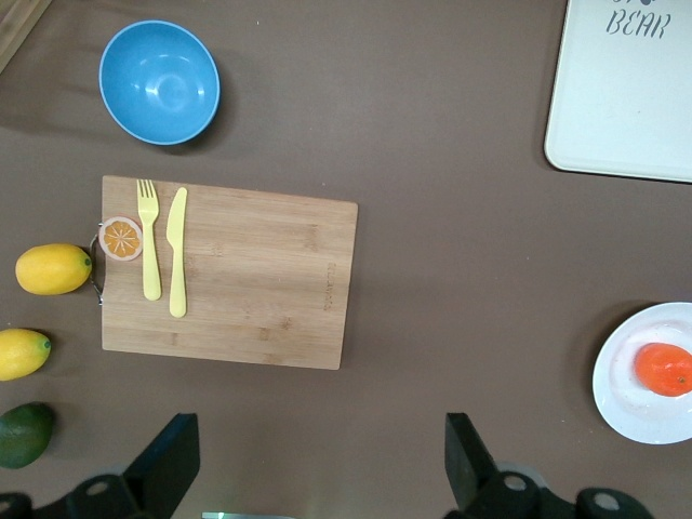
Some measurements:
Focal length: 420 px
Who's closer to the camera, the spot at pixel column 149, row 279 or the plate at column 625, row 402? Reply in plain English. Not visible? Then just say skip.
The spot at pixel column 149, row 279, by the look of it.
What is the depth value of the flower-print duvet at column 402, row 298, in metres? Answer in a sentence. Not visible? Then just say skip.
skip
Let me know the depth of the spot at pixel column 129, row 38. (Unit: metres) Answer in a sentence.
That's 0.470 m.
